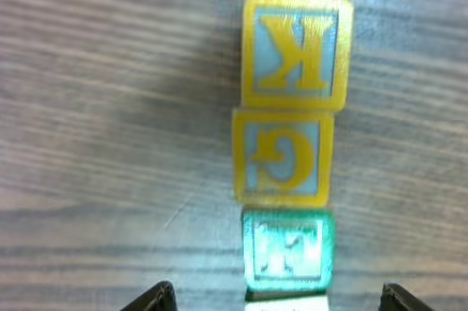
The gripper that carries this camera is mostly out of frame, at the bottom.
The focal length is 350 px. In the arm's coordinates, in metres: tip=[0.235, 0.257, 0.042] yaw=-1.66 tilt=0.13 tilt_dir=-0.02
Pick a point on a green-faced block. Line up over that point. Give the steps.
Green-faced block: pixel (287, 235)
Going straight down, the gripper lands at: (276, 262)
Error right in the image ≈ 0.004 m
Error up in the image ≈ 0.010 m
Image right, in the arm's axes = (cos(yaw), sin(yaw)) = (cos(-1.66), sin(-1.66)) = (-0.089, -0.996)
Image up, in the arm's axes = (-sin(yaw), cos(yaw)) = (0.996, -0.089)
Move = error right × image right + error up × image up = 0.004 × (-0.089, -0.996) + 0.010 × (0.996, -0.089) = (0.010, -0.005) m
Goal = tip + move = (0.235, 0.257) + (0.010, -0.005) = (0.245, 0.252) m
Length of the move = √(0.010² + (-0.005)²) = 0.011 m
Lined up before moving (within 0.02 m)? 0.011 < 0.02, so yes
